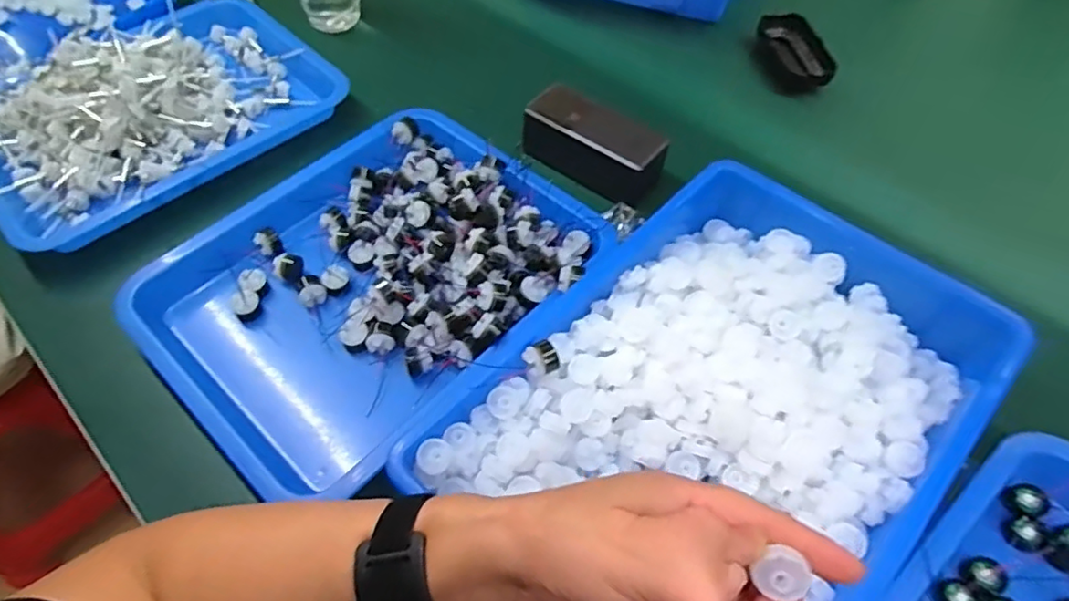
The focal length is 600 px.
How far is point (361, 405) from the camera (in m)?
0.458
